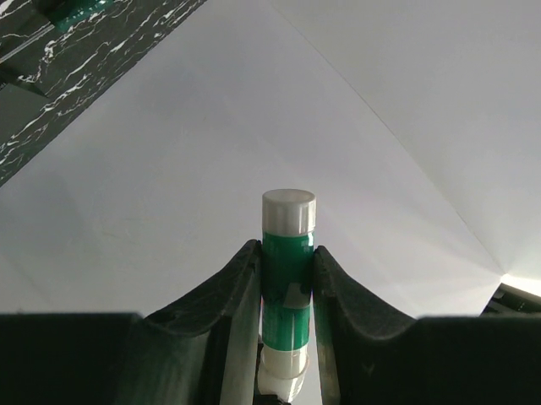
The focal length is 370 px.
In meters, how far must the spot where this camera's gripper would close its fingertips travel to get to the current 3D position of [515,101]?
0.534

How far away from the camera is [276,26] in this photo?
775 mm

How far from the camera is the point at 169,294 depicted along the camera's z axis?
30.41 inches

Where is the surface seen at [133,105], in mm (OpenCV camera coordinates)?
(-268, -192, 734)

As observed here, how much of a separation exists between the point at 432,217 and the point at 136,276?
684mm

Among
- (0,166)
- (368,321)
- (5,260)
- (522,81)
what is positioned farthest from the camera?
(5,260)

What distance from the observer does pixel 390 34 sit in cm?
58.6

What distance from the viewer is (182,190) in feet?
2.500

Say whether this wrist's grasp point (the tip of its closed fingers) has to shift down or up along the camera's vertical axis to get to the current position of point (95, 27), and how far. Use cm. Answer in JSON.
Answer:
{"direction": "up", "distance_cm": 24.8}

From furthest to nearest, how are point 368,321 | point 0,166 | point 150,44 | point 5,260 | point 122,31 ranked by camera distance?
point 5,260 > point 150,44 > point 0,166 > point 122,31 > point 368,321

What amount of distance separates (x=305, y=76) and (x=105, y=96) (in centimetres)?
40.7

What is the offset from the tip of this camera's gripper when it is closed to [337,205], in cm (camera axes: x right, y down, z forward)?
(14.7, -1.2, 67.5)

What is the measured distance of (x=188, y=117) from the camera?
75.4 cm

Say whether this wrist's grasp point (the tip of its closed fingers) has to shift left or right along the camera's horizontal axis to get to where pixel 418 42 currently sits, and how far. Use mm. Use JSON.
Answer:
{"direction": "right", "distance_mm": 226}

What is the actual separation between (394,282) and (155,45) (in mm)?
724

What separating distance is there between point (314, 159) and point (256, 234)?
20.8 cm

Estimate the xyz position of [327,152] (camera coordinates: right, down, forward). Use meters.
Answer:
(0.128, -0.112, 0.812)

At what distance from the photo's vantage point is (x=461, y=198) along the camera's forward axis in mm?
833

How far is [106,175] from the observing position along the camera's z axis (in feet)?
2.411

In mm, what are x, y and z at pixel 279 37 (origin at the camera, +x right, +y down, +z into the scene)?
(20, -351, 777)

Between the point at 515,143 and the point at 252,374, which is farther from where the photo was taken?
the point at 515,143

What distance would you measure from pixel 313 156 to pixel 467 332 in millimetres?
788

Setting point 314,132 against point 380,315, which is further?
point 314,132

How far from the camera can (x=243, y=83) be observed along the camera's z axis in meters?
0.769

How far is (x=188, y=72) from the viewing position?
0.749 metres

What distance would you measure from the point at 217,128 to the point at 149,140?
137 mm

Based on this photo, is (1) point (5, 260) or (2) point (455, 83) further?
(1) point (5, 260)
